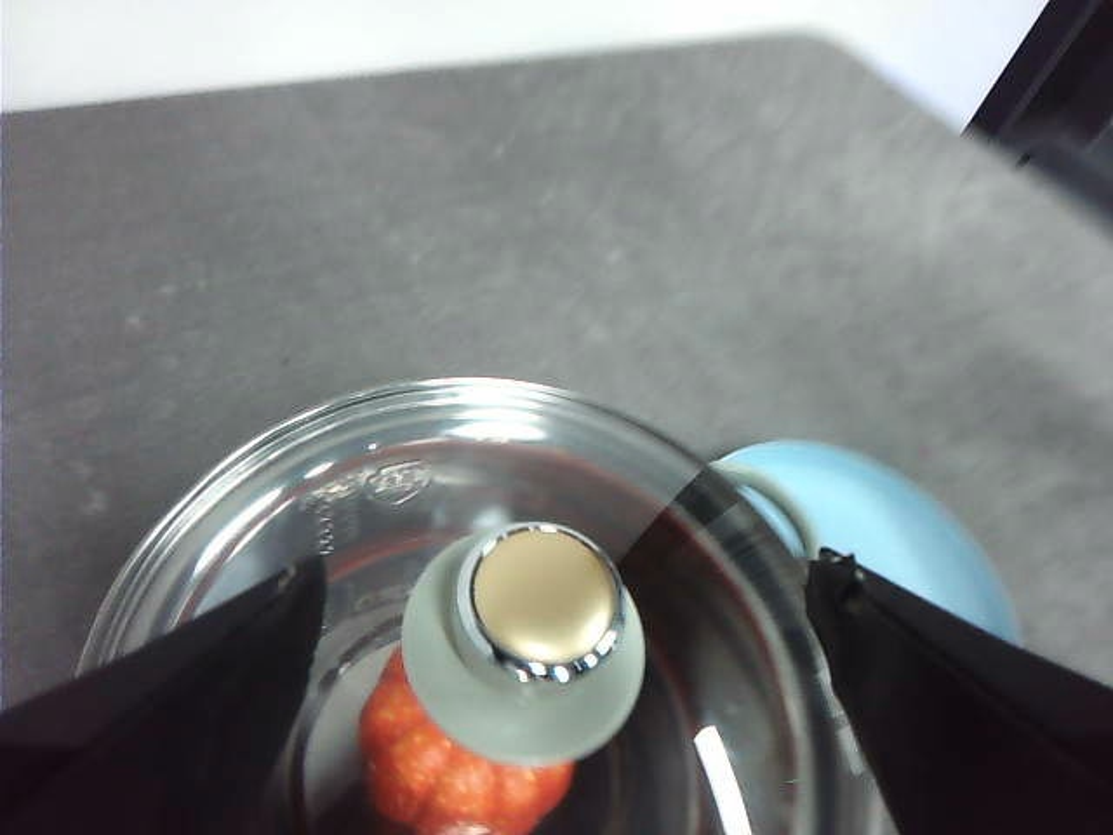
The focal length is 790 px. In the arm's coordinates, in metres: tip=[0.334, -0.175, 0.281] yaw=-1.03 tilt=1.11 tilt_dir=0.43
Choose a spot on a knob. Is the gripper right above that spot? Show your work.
Knob: at (526, 642)
Where the gripper would land: (474, 818)
Error right in the picture: about 0.003 m
Error up in the picture: about 0.025 m
Picture right, in the arm's axes = (cos(yaw), sin(yaw)) = (cos(-1.03), sin(-1.03)) = (0.515, -0.857)
Picture up, in the arm's axes = (-sin(yaw), cos(yaw)) = (0.857, 0.515)
Move = error right * picture right + error up * picture up = 0.003 * (0.515, -0.857) + 0.025 * (0.857, 0.515) = (0.023, 0.010) m
Target = tip + move = (0.334, -0.175) + (0.023, 0.010) = (0.357, -0.165) m
Distance to move = sqrt(0.023^2 + 0.010^2) = 0.025 m
Lined up (within 0.02 m)? 0.025 >= 0.02, so no
